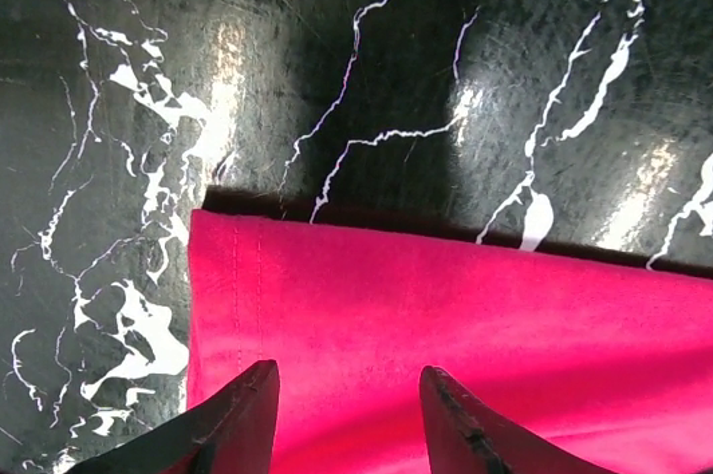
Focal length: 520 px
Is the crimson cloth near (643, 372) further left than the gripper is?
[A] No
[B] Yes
A
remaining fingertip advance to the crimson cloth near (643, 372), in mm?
12 mm.
